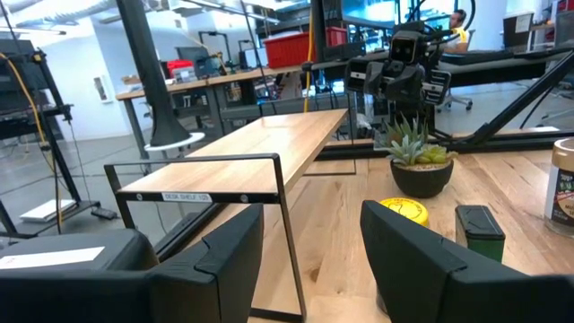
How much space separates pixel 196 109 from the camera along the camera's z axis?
3643mm

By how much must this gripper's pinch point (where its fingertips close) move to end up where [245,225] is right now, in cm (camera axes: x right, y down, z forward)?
(-2.2, -0.2, -2.8)

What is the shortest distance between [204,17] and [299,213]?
5.155 metres

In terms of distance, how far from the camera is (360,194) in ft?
1.804

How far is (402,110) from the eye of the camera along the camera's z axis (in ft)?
2.156

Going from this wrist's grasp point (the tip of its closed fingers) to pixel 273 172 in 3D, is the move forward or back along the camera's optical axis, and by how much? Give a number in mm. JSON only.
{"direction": "forward", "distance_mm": 193}

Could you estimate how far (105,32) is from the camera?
173.01 inches

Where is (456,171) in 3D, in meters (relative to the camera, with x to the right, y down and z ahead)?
(0.337, 0.014, 0.580)

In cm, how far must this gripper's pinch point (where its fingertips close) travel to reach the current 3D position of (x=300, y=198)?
46.4

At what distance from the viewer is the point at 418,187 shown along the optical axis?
1.596ft

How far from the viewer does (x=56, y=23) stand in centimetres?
422.5

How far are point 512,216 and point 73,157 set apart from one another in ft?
15.576

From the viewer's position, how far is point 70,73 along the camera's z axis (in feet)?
14.490

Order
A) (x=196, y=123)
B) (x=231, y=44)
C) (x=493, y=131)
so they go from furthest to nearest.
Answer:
(x=231, y=44), (x=196, y=123), (x=493, y=131)

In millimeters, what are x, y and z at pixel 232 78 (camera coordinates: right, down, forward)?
(-534, -812, 2736)

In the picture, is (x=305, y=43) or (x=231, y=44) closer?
(x=305, y=43)

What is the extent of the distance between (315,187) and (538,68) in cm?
81.9

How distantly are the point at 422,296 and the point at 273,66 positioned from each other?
102.26 inches

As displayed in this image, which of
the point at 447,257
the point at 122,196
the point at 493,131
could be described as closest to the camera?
the point at 447,257

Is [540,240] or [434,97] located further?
[434,97]

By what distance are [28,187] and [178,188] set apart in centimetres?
425.5

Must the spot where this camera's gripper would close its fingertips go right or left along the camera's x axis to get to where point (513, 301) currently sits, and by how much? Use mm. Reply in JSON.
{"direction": "right", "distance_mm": 23}

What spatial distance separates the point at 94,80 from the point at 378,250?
5523 mm

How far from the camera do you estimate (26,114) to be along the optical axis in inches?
86.80

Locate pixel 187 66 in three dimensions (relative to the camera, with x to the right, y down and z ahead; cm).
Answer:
(-122.3, -117.9, 348.8)

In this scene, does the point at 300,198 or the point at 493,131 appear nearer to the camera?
the point at 300,198

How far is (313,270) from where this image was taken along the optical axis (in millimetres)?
372
